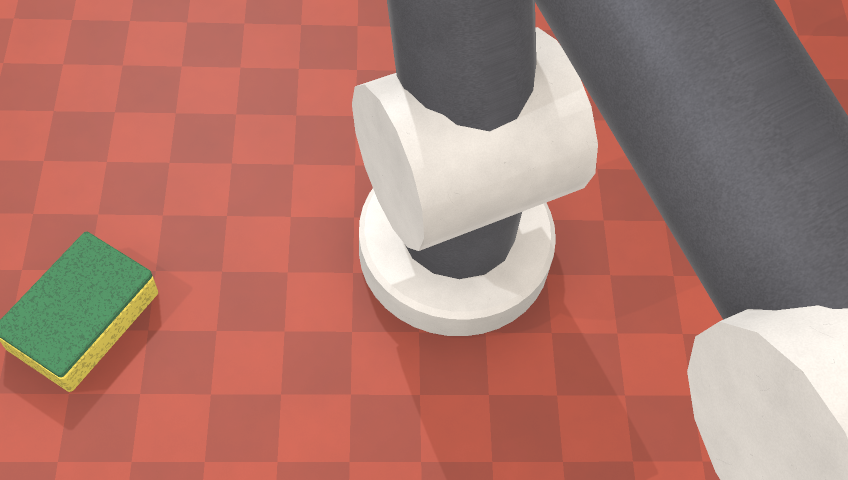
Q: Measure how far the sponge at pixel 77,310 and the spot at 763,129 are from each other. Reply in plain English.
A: Estimated: 0.490 meters.
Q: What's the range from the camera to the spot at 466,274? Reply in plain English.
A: Depth: 0.734 meters.
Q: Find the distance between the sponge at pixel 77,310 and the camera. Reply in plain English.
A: About 0.714 meters from the camera.
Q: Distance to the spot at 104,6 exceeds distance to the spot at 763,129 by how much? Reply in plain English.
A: 0.497 meters, approximately.
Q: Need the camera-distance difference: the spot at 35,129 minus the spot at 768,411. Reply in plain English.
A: The spot at 35,129 is 0.431 meters farther back.
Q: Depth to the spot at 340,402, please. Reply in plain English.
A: About 0.724 meters from the camera.
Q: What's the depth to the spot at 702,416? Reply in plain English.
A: I'd say 0.447 meters.
